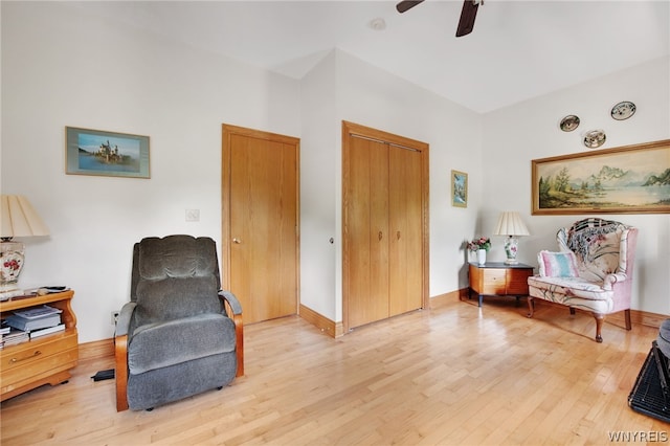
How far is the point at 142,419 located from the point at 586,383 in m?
2.88

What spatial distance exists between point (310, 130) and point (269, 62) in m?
0.81

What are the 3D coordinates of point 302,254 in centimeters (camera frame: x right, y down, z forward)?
(-39, 38, 328)

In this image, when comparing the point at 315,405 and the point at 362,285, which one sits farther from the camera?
the point at 362,285

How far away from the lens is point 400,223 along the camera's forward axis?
129 inches

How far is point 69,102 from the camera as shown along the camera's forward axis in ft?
7.07

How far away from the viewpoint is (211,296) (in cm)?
214

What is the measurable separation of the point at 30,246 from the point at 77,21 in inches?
71.1

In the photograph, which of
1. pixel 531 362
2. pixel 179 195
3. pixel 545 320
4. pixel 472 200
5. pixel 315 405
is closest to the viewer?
pixel 315 405

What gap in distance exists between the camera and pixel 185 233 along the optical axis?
8.62 feet

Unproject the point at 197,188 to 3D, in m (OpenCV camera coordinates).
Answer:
(-1.35, -0.33, 2.68)

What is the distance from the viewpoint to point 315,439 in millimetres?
1430

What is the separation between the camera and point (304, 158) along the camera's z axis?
3242 millimetres

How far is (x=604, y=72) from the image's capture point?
316 cm

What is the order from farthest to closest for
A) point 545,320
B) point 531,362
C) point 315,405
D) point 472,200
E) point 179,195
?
point 472,200
point 545,320
point 179,195
point 531,362
point 315,405

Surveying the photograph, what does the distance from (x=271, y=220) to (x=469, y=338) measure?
93.8 inches

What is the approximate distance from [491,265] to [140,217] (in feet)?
13.4

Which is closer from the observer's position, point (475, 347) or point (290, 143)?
point (475, 347)

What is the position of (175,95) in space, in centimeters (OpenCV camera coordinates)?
(-150, -119, 257)

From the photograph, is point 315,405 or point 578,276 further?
point 578,276

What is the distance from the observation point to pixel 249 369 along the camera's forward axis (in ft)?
6.95

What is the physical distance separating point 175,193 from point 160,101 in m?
0.84

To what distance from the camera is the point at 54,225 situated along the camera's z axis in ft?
6.92
